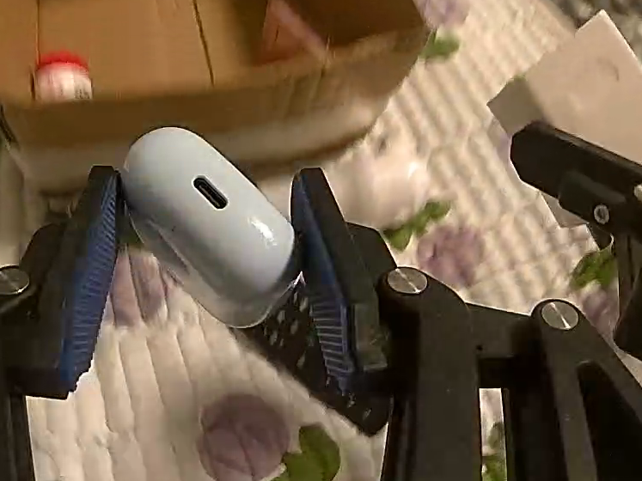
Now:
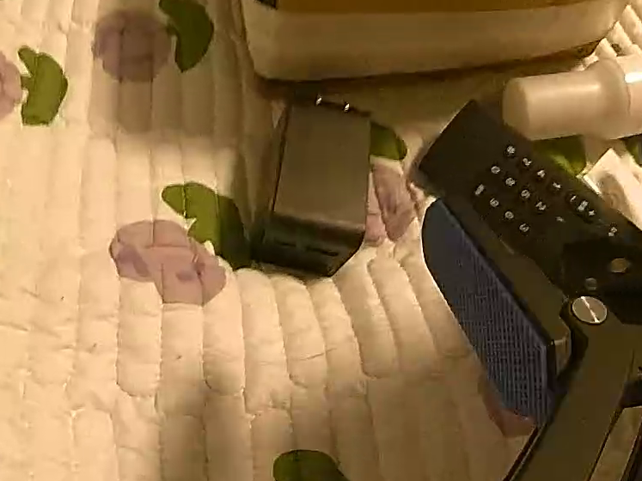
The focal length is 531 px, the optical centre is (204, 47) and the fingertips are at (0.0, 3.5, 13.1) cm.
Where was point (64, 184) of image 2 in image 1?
out of view
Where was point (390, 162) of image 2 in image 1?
[146, 256]
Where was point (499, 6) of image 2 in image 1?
[229, 129]
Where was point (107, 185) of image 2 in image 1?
out of view
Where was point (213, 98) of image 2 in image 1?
[0, 202]
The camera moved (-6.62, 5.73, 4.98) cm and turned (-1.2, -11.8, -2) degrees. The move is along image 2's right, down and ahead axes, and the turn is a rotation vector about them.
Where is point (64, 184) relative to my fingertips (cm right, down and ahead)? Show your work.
Same point in image 1: out of view, so can't triangulate
Depth by eye ≈ 20.8 cm
Right of the camera ≈ -5.8 cm
Down from the camera ≈ 5.6 cm
From the fingertips = (right, down, depth) - fingertips = (-5.8, 5.6, 20.8) - (0.0, 3.5, 13.1) = (-5.8, 2.1, 7.7) cm
Between the fingers? no
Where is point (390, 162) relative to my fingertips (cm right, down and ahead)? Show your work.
Same point in image 1: (146, 256)
Lens distortion: too large to triangulate
Depth by eye ≈ 23.6 cm
Right of the camera ≈ 8.8 cm
Down from the camera ≈ 5.4 cm
From the fingertips = (right, down, depth) - fingertips = (8.8, 5.4, 23.6) - (0.0, 3.5, 13.1) = (8.8, 1.9, 10.5) cm
Between the fingers? no
